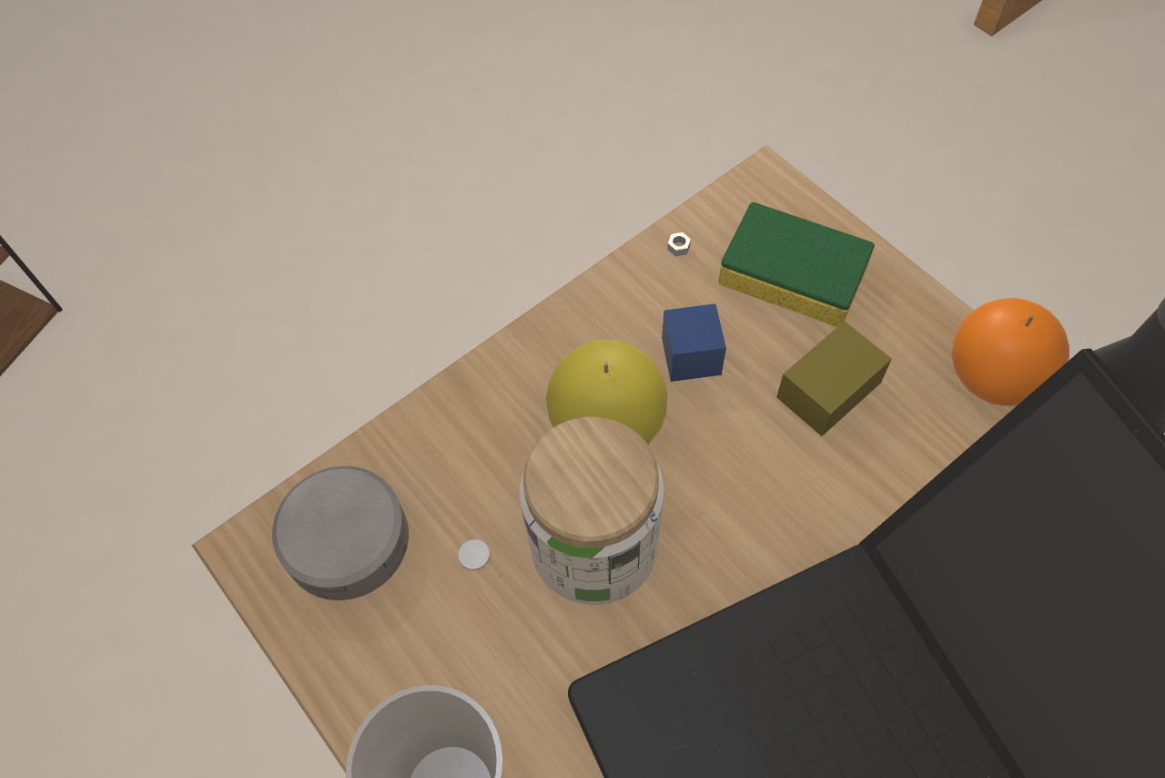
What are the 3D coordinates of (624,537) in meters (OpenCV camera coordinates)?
(0.024, 0.085, 0.583)

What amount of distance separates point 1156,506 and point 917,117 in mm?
1760

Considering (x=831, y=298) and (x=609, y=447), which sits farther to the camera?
(x=831, y=298)

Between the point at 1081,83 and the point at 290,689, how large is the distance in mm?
2112

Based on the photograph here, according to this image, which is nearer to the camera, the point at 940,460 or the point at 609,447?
the point at 609,447

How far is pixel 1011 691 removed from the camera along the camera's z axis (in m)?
0.593

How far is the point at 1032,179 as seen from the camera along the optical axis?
202.4 cm

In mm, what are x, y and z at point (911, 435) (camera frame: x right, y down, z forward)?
(233, 33, 724)

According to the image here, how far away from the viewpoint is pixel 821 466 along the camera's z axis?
71.4 centimetres

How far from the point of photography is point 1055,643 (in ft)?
1.862

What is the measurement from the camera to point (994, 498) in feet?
1.933

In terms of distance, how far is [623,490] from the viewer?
58.7 centimetres

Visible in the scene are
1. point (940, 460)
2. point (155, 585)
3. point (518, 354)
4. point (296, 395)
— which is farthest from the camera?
point (296, 395)

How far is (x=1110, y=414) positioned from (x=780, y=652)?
23.9cm

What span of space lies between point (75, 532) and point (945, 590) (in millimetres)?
1532

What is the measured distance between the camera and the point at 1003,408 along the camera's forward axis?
28.82 inches

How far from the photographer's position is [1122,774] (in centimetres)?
54.4
